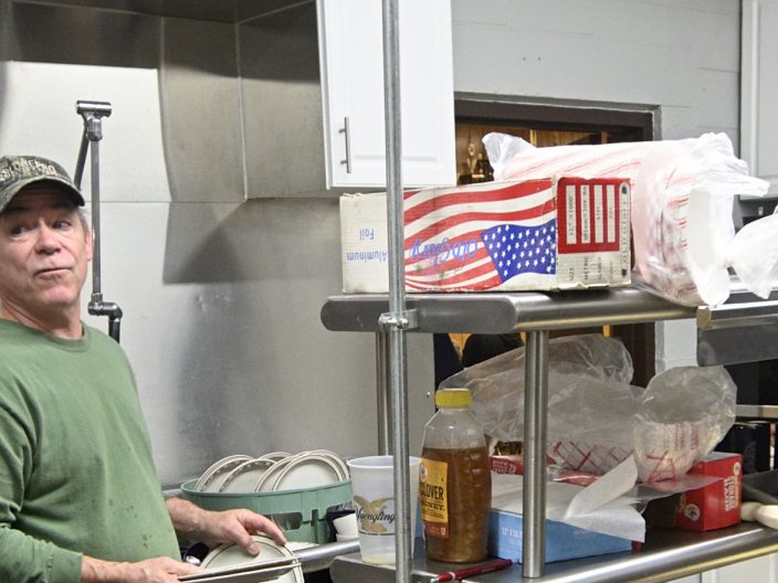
> How long is the cardboard box with american flag at column 494, row 235, measured along its longest visible side?
A. 0.29 m
B. 0.61 m
A
> In this picture, how far from the camera is the plastic bag of bread at column 656, row 202?
A. 4.09 m
B. 2.71 m
C. 1.80 m
D. 6.16 m
C
